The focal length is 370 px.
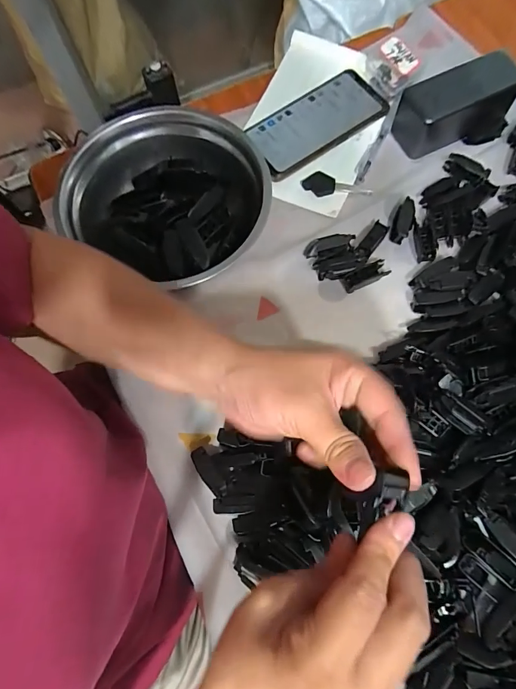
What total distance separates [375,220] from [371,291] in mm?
82

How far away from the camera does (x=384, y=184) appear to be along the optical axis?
0.443m

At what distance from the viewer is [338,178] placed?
443 millimetres

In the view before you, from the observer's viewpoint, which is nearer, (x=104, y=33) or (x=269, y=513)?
(x=269, y=513)

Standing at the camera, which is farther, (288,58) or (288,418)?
(288,58)

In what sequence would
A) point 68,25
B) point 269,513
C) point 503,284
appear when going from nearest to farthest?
point 269,513
point 503,284
point 68,25

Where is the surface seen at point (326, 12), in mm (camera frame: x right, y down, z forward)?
(164, -738, 960)

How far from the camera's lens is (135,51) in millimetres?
1197

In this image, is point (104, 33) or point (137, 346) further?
point (104, 33)

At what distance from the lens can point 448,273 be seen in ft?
1.262

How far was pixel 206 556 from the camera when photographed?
313 millimetres

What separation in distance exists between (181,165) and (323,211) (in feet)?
0.523

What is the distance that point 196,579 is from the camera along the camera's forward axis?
12.05 inches

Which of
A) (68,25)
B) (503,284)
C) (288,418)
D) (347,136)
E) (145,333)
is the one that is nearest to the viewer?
(288,418)

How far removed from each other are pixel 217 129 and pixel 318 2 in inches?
30.39

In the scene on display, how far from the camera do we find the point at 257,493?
31.2 centimetres

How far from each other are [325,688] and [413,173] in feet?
1.560

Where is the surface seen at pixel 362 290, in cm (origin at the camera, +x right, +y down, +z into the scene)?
(11.1, -5.0, 39.6)

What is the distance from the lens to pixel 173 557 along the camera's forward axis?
325mm

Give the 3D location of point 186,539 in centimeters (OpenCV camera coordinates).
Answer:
(-6.4, 18.0, 32.0)

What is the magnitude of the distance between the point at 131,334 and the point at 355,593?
0.199m

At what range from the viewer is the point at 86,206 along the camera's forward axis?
45.0 cm

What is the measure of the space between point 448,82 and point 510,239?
181 mm
